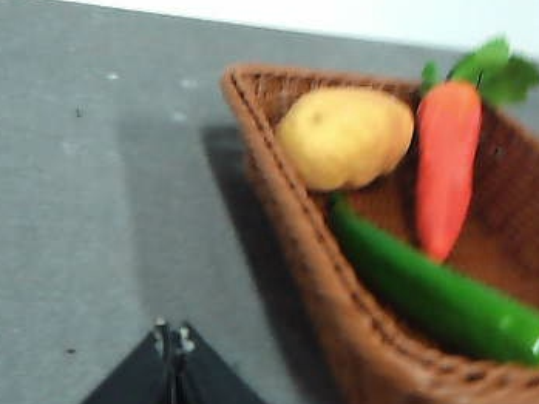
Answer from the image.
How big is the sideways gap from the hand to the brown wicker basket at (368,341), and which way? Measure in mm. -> 69 millimetres to the right
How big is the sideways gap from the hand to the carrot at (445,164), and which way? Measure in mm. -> 158 millimetres to the right
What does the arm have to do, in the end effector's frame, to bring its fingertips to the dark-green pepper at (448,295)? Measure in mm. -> 125 millimetres to the right, 79 millimetres down, 170 millimetres forward
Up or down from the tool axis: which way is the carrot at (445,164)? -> down
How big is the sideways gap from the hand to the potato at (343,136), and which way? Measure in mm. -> 99 millimetres to the right
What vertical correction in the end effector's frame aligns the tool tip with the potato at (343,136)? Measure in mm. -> 34 millimetres down
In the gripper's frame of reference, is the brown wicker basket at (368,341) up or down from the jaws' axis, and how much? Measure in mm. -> 60 millimetres down
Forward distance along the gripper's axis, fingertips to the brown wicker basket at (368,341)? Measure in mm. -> 100 millimetres
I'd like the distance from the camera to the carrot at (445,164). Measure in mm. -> 409 millimetres
